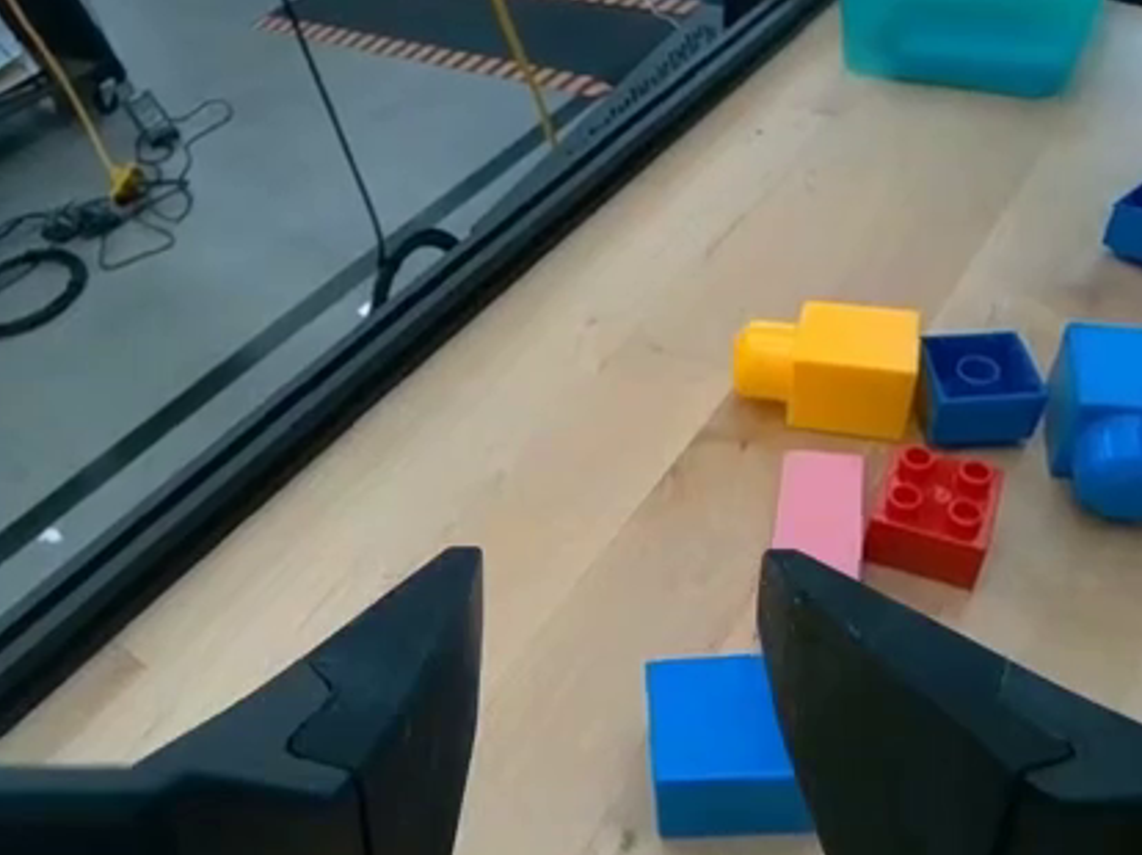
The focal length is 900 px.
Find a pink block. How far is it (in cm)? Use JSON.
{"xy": [820, 517], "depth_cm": 25.8}
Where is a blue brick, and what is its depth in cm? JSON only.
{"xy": [1121, 412], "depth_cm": 25.3}
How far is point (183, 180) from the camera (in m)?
2.316
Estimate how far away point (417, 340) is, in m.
0.352
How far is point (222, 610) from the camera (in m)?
0.281
